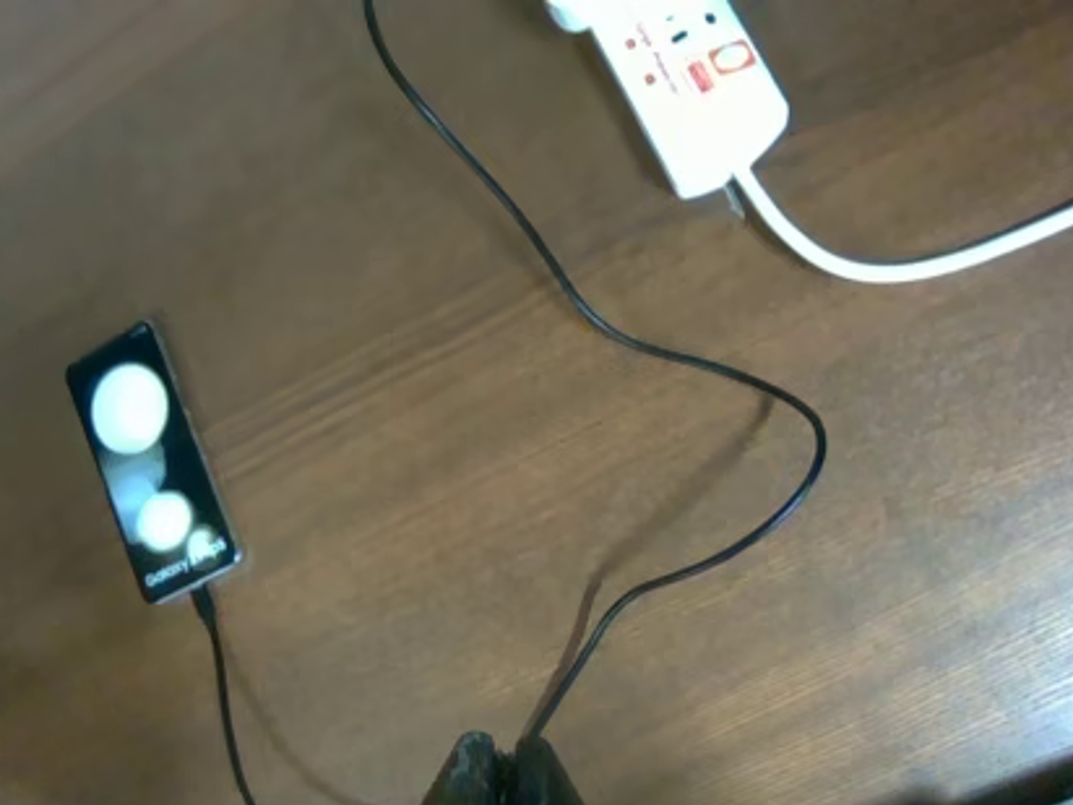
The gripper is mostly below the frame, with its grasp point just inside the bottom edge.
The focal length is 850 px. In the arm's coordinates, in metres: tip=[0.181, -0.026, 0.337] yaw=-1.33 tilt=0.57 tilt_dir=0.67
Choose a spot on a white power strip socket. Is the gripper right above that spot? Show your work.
White power strip socket: at (683, 56)
Where the gripper would land: (689, 592)
Error right in the picture ~ 0.003 m
Error up in the picture ~ 0.270 m
Picture right, in the arm's axes = (cos(yaw), sin(yaw)) = (cos(-1.33), sin(-1.33)) = (0.238, -0.971)
Picture up, in the arm's axes = (-sin(yaw), cos(yaw)) = (0.971, 0.238)
Move = error right * picture right + error up * picture up = 0.003 * (0.238, -0.971) + 0.270 * (0.971, 0.238) = (0.263, 0.061) m
New position = tip + move = (0.181, -0.026) + (0.263, 0.061) = (0.444, 0.035) m
Distance to move = sqrt(0.263**2 + 0.061**2) = 0.270 m
Lined up (within 0.02 m)? 0.270 >= 0.02, so no
